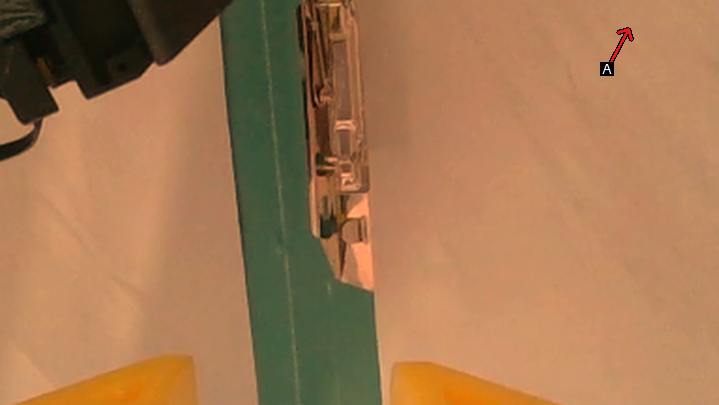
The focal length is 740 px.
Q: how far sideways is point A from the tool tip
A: 90 mm to the right.
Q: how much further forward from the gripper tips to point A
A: Roughly 122 mm.
